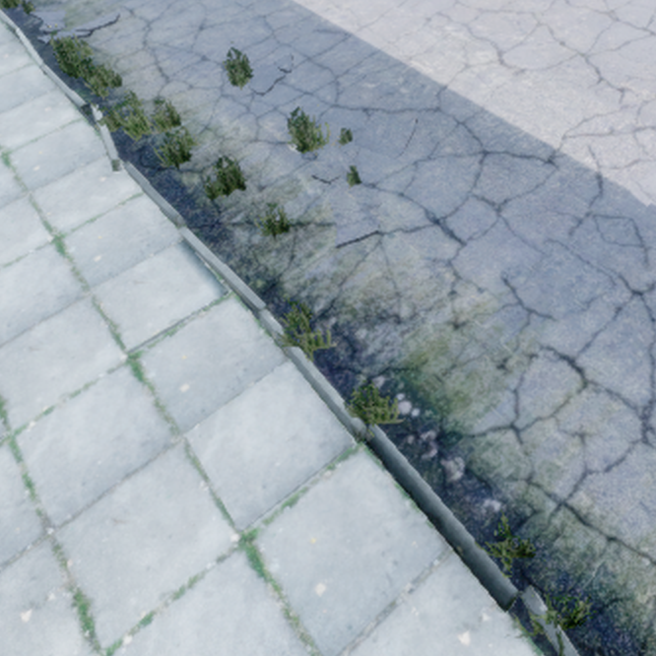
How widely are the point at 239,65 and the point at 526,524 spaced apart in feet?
21.2

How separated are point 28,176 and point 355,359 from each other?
16.0ft

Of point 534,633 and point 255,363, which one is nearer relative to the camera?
point 534,633

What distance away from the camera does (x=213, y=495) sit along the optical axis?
4919 millimetres

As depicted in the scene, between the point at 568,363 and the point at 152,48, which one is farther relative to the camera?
the point at 152,48

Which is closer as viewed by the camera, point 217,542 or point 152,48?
point 217,542

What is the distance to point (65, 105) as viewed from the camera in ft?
28.4

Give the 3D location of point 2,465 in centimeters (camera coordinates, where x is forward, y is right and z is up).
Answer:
(553, -238, -98)

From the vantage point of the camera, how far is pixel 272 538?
4.62m

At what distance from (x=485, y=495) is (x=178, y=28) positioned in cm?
821

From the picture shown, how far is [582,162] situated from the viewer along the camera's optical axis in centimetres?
594

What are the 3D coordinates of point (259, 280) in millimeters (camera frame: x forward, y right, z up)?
(6033, -591, 470)

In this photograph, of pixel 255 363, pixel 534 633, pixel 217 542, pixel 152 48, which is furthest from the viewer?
pixel 152 48

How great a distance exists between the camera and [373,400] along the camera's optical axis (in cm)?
465

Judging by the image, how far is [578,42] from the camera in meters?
7.16

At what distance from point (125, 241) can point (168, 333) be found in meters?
1.43

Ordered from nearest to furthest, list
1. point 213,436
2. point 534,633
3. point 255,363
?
point 534,633, point 213,436, point 255,363

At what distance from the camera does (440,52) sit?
765 cm

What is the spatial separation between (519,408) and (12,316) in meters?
4.70

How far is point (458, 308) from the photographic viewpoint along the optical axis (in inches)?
209

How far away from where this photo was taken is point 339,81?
771 centimetres

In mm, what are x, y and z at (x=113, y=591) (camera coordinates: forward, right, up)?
(4718, -1322, -1663)

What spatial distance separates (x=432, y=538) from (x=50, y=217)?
210 inches
